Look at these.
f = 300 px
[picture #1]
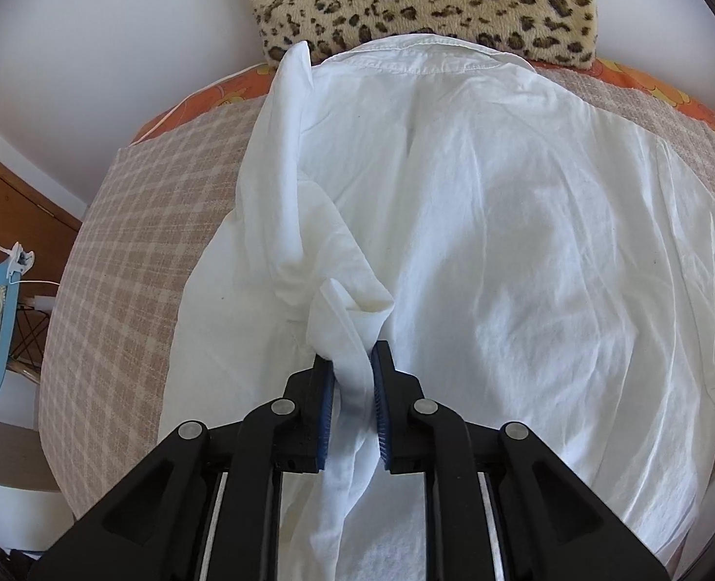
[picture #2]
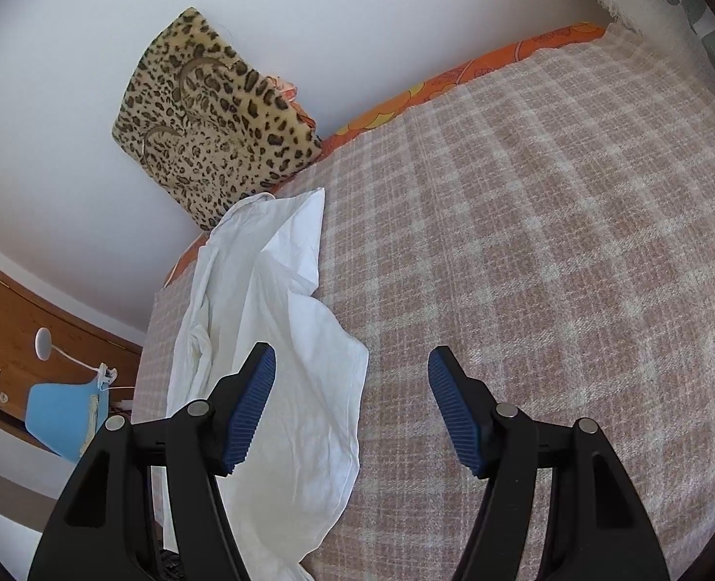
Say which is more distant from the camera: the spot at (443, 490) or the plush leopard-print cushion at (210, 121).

plush leopard-print cushion at (210, 121)

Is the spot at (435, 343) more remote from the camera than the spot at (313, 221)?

no

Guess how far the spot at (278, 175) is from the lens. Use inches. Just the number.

17.7

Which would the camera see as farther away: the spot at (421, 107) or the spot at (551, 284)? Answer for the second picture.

spot at (421, 107)

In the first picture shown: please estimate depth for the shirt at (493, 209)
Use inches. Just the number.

5.2

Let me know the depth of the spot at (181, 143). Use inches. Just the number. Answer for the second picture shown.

17.3

